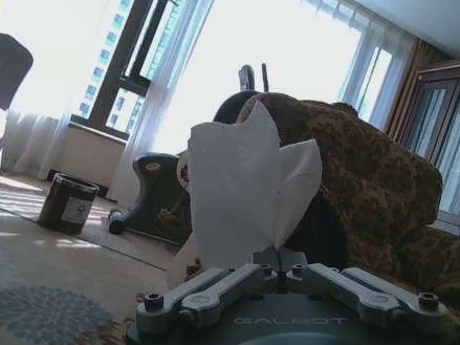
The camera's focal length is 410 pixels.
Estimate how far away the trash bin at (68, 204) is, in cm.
191.0
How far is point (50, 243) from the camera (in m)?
1.815
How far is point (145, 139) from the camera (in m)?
3.152
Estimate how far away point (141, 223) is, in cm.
246.0
